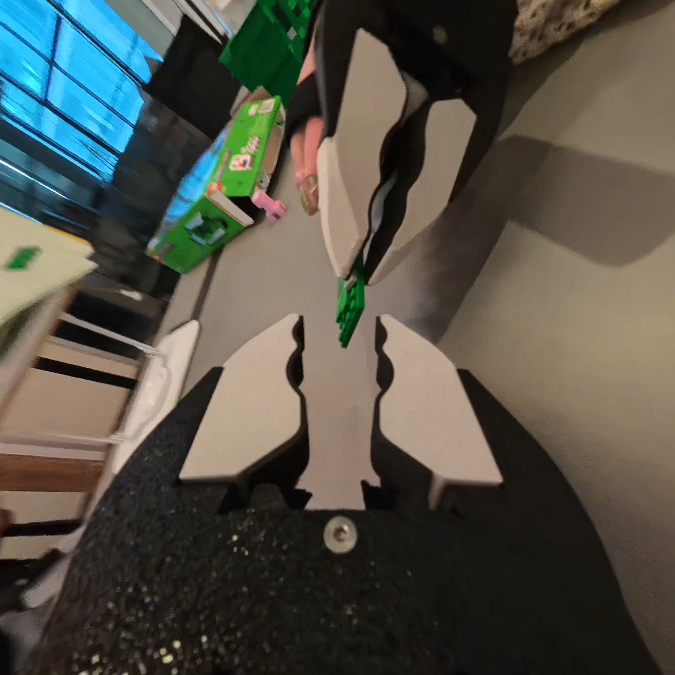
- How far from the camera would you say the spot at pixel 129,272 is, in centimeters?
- Roughly 308.3 centimeters.
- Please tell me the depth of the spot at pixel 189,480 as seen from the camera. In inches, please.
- The spot at pixel 189,480 sits about 2.4 inches away.
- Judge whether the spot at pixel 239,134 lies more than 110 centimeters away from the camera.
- no
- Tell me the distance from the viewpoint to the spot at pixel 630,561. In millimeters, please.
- Looks like 93 millimeters.
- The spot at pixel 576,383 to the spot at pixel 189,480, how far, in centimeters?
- They're about 14.5 centimeters apart.
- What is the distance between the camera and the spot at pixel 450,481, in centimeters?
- 6.2 centimeters from the camera.
